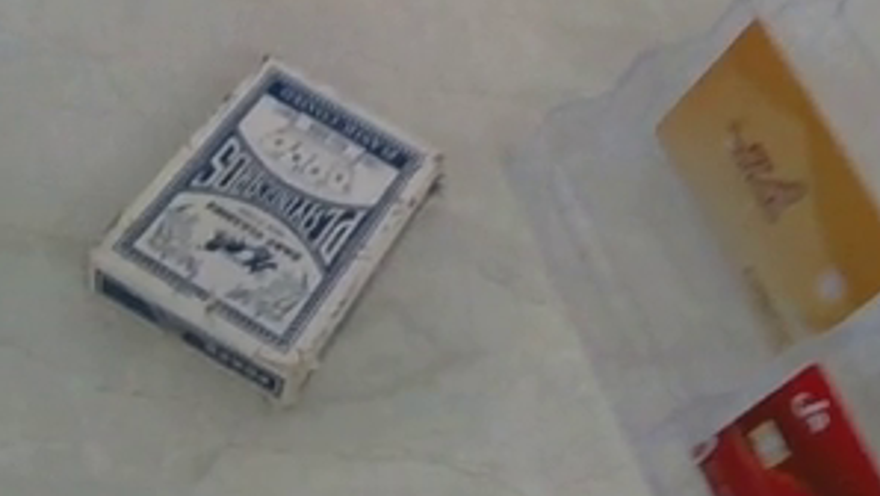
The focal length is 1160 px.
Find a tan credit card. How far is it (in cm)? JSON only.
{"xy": [789, 208], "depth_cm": 32.7}
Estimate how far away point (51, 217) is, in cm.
33.3
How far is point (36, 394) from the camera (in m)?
0.30
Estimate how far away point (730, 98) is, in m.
0.34
